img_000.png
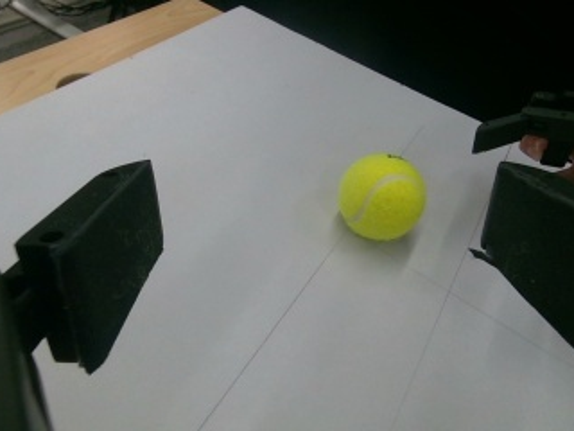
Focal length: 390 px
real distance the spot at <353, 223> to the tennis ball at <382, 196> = 3.2 centimeters
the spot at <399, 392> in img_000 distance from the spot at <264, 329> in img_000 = 9.4 centimeters
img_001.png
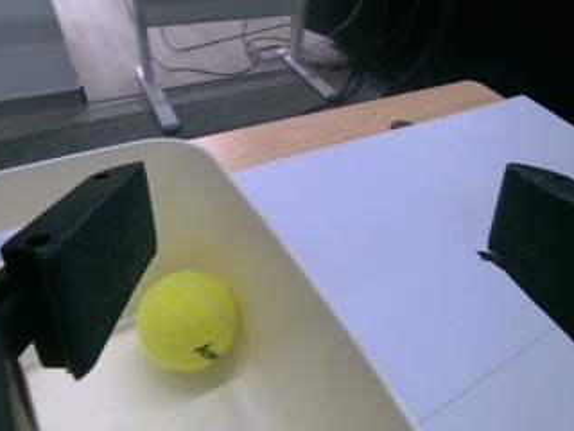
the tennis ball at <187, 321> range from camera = 24.5 centimeters
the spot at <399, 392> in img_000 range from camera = 24.3 centimeters
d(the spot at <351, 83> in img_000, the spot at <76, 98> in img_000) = 29.6 centimeters
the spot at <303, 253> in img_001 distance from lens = 36.5 centimeters
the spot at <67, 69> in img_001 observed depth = 147.2 centimeters
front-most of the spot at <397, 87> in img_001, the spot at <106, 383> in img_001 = the spot at <106, 383> in img_001
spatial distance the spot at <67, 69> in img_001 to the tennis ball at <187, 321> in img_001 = 156.9 centimeters
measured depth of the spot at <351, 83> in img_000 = 46.4 centimeters
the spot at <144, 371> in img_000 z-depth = 22.8 centimeters
